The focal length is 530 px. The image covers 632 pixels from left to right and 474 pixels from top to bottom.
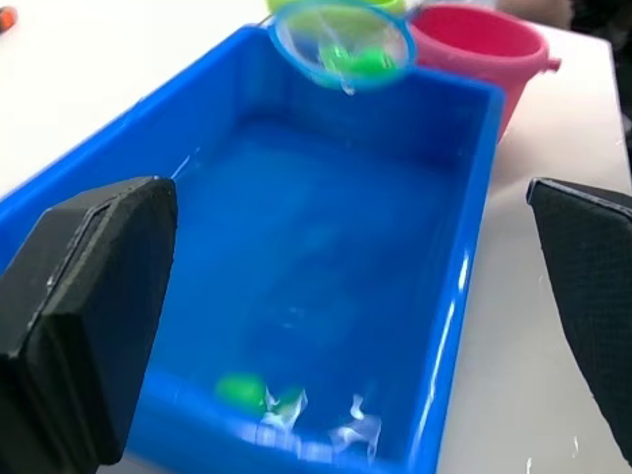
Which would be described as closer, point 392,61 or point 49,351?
point 49,351

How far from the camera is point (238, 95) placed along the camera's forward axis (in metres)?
0.37

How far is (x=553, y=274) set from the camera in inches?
3.63

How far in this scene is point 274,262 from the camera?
29.5 cm

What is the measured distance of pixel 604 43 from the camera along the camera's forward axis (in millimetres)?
614

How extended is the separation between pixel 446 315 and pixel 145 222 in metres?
0.15

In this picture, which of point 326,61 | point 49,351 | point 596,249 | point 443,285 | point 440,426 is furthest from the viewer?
point 326,61

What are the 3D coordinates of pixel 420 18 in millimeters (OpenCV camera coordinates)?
(76, -159, 376)

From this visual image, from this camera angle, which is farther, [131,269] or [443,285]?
[443,285]

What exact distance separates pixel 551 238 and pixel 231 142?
1.014 ft

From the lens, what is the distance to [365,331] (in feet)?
0.86

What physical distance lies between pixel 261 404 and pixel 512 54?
0.982 feet

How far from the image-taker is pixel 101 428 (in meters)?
0.07

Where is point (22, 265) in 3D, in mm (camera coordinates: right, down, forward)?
(-35, 3, 62)

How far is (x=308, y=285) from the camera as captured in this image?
0.28 m

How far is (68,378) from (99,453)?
14mm

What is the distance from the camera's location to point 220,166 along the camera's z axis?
14.14 inches
